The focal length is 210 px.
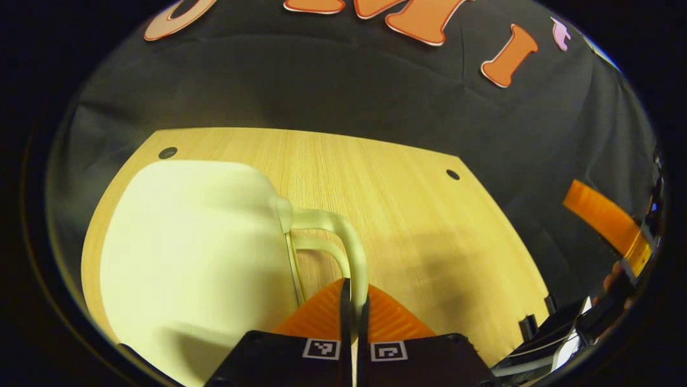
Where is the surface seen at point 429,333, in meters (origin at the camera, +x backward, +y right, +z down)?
(-0.073, 0.042, 0.079)

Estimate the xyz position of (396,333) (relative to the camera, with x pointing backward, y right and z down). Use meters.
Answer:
(-0.077, 0.025, 0.079)

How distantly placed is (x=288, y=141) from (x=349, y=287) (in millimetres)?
483

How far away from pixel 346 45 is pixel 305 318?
519mm

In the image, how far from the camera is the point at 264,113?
496 mm

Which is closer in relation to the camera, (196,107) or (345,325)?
(345,325)

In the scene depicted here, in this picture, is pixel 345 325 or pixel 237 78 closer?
pixel 345 325

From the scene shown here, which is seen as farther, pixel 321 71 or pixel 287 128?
pixel 287 128

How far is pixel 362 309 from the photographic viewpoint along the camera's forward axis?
0.345 feet

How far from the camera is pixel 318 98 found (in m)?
0.472

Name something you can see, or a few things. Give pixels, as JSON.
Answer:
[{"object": "pale suitcase", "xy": [193, 258]}]

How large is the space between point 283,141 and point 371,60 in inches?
12.85

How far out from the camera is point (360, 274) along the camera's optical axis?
12.6 cm

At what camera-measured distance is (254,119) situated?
0.505 m

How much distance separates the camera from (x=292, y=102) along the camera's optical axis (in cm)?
48.2

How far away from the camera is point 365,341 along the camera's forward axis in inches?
2.84

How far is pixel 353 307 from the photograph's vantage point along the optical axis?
0.367 feet

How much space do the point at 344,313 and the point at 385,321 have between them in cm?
2.4
